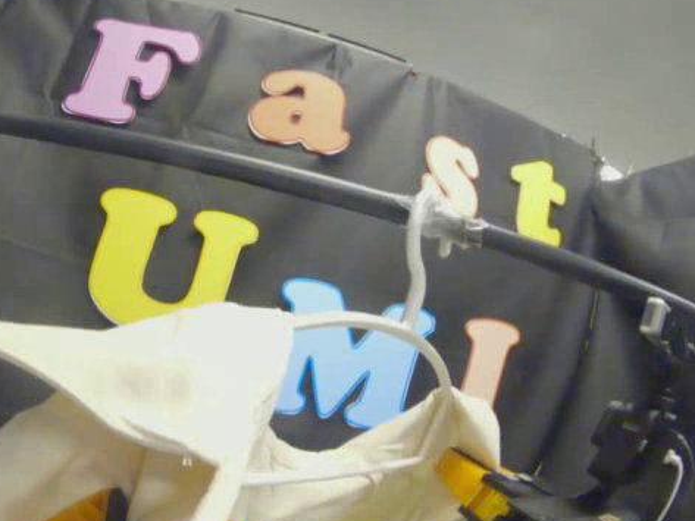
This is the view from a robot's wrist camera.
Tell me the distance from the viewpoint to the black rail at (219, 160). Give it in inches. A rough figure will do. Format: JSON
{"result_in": 12}
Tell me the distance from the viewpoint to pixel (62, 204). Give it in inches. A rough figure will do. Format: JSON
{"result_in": 34}
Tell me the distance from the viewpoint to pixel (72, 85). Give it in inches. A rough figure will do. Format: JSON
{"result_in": 37}
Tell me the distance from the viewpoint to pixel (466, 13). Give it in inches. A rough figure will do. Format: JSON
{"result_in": 85}
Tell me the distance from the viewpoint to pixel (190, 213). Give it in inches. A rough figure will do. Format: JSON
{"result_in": 39}
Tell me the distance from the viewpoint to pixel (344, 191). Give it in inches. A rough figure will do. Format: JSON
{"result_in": 12}
